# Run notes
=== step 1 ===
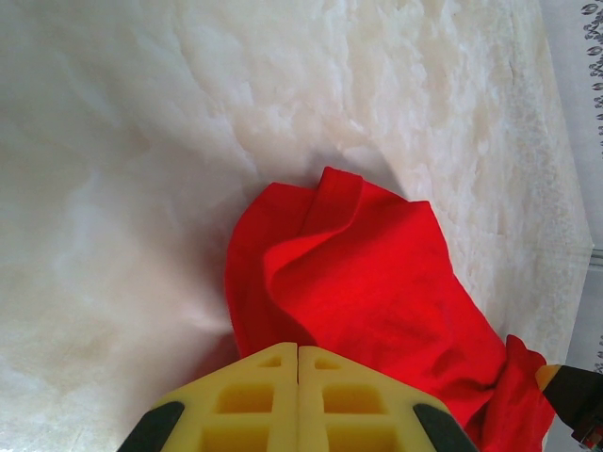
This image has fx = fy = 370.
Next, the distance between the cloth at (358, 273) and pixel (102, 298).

11.9 centimetres.

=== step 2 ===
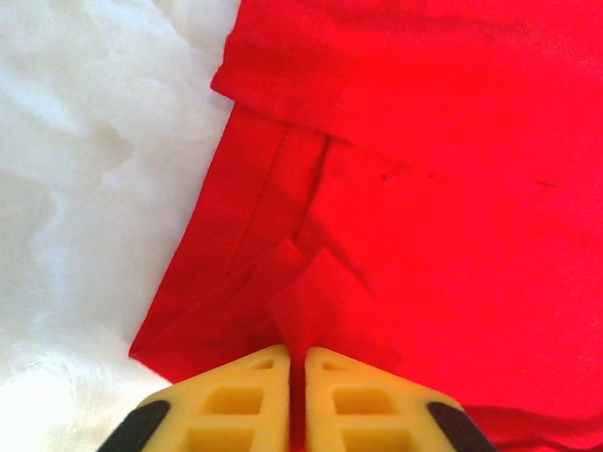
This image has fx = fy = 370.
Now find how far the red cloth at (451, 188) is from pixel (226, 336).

8.9 centimetres.

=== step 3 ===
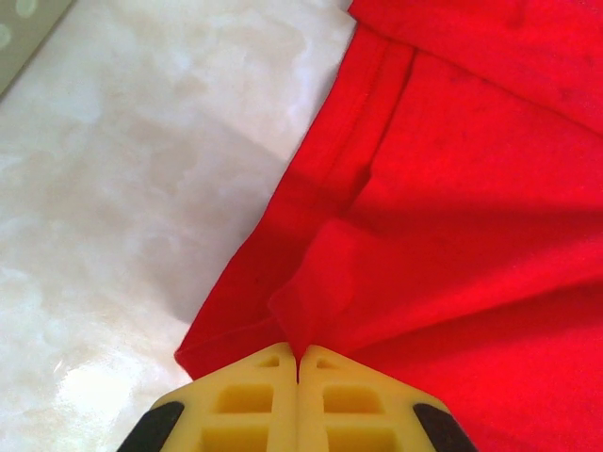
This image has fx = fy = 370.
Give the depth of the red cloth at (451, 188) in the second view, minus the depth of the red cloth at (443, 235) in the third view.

-3.9 centimetres.

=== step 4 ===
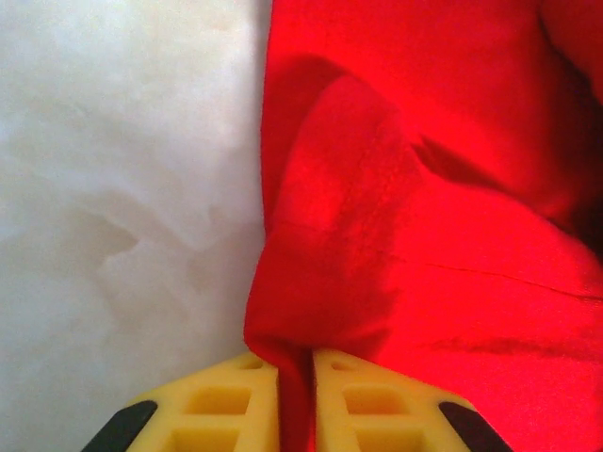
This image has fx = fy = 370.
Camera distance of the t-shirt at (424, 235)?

9.9 centimetres.

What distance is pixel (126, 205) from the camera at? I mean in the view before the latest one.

15.1 centimetres.

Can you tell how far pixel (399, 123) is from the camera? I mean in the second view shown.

11.9 centimetres.

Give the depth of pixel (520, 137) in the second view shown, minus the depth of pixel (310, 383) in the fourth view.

5.1 centimetres.

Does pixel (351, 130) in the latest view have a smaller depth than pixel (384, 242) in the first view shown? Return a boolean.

True

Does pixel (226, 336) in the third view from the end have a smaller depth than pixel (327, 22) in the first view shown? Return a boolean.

True

